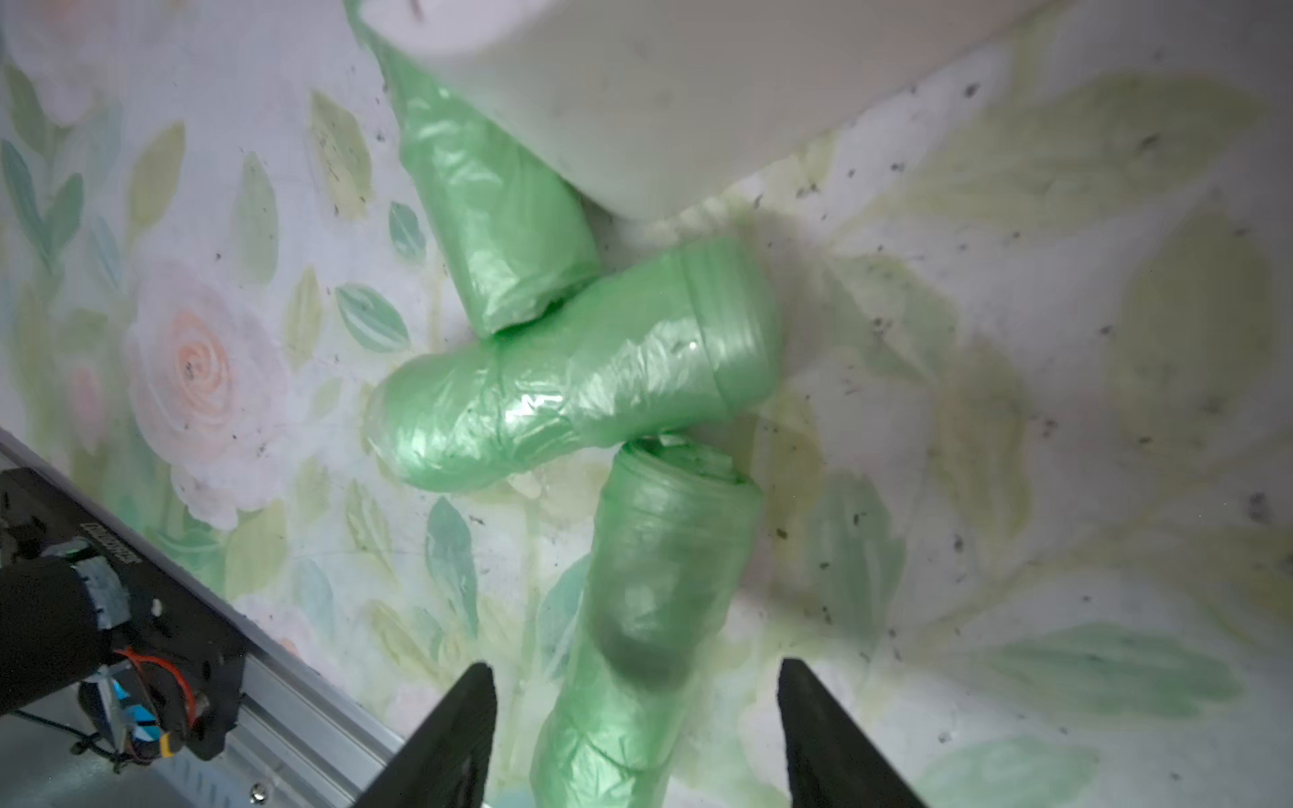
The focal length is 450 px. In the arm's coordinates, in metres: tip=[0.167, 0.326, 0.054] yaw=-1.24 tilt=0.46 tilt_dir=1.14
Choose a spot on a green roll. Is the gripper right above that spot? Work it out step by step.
Green roll: at (657, 355)
Going straight down, the gripper lands at: (657, 640)
Offset right in the picture ~ -0.001 m
Offset up in the picture ~ 0.063 m
Picture right, in the arm's axes = (cos(yaw), sin(yaw)) = (cos(-1.24), sin(-1.24)) = (0.325, -0.946)
Picture up, in the arm's axes = (-sin(yaw), cos(yaw)) = (0.946, 0.325)
Move = offset right * picture right + offset up * picture up = -0.001 * (0.325, -0.946) + 0.063 * (0.946, 0.325) = (0.059, 0.021) m
Target = tip + move = (0.167, 0.326) + (0.059, 0.021) = (0.226, 0.347) m
Length of the move = sqrt(0.059**2 + 0.021**2) = 0.063 m
Lined up (within 0.02 m)? 0.063 >= 0.02, so no
